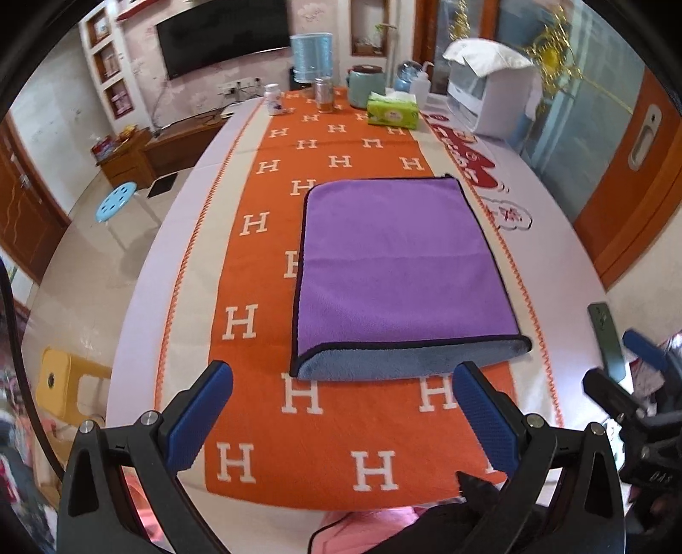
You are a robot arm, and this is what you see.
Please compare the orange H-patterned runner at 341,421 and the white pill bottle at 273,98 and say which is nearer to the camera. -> the orange H-patterned runner
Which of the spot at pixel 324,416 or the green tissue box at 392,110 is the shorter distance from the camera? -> the spot at pixel 324,416
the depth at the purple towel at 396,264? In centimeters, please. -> 35.0 cm
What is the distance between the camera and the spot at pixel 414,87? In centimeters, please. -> 63.1 cm
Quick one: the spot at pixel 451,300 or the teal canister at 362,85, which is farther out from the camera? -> the teal canister at 362,85
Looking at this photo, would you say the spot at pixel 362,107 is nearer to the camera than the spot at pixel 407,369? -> nope
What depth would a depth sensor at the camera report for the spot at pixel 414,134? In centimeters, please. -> 56.9 cm
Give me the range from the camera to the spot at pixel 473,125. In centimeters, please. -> 57.8 cm
